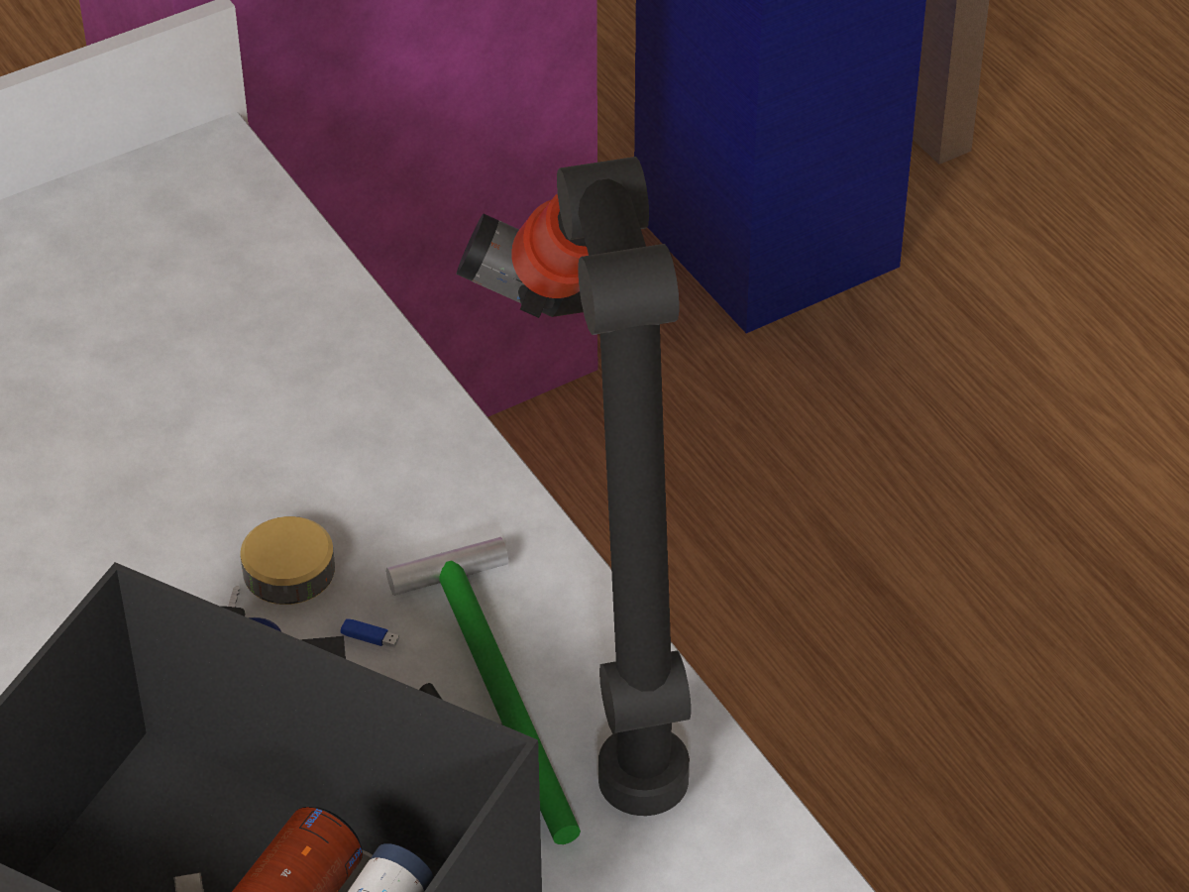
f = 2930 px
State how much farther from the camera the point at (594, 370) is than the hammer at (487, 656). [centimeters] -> 159 cm.
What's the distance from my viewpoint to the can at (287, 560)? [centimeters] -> 268 cm.
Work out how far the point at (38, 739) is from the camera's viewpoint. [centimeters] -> 240 cm.
